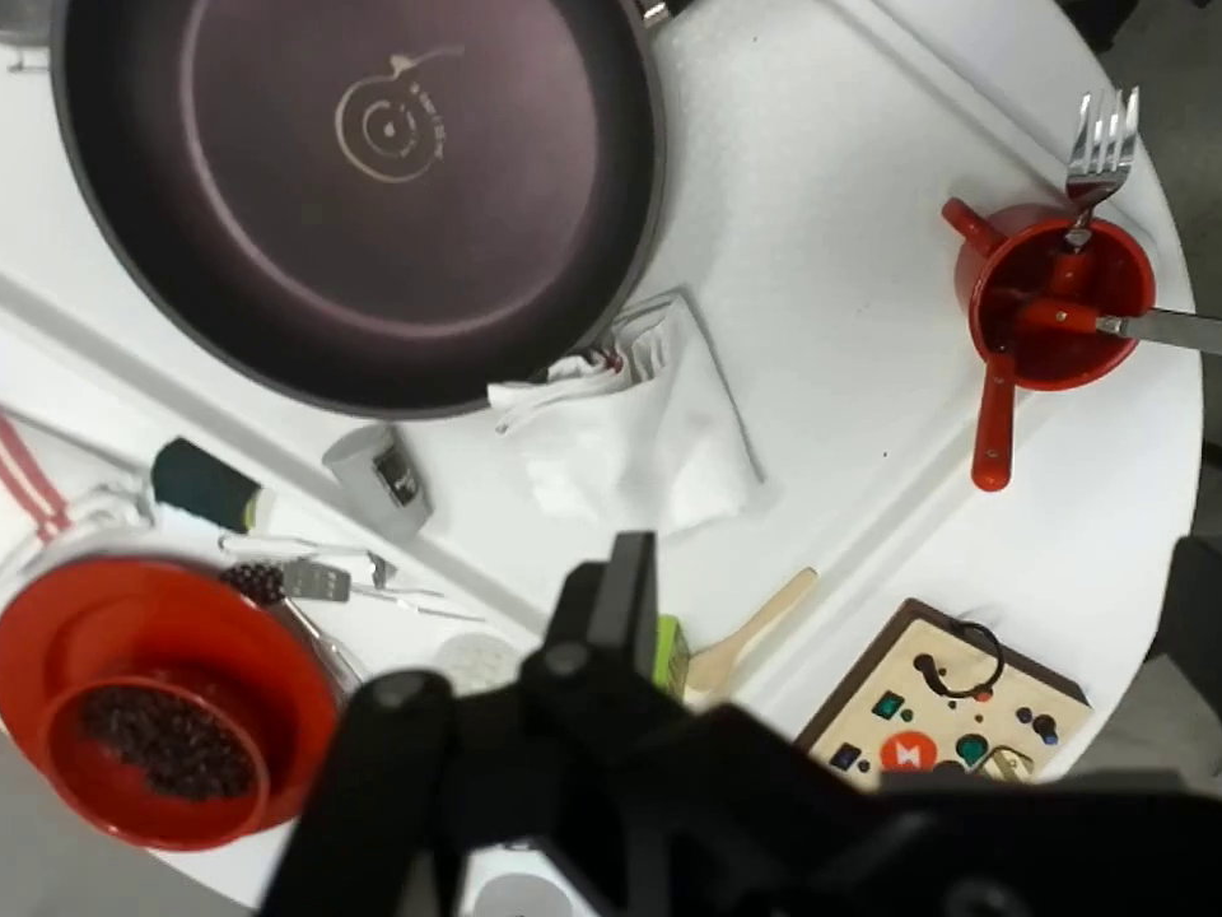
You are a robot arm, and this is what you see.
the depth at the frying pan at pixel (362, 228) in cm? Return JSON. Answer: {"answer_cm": 55.0}
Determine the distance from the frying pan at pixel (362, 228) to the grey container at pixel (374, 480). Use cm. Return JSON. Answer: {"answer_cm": 15.3}
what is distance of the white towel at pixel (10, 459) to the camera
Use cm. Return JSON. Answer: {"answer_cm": 60.4}
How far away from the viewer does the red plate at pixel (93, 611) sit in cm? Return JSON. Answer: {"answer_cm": 66.8}
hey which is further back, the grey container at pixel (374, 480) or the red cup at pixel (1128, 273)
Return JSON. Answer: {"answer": "grey container"}
